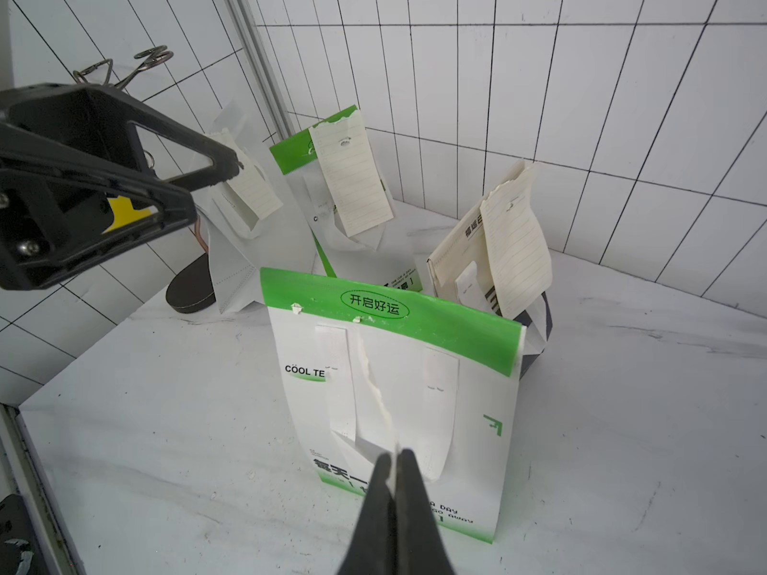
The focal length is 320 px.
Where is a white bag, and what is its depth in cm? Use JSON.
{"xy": [401, 366], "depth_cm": 23.6}
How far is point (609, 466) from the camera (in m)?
0.354
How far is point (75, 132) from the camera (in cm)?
17.1
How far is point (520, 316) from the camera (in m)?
0.330
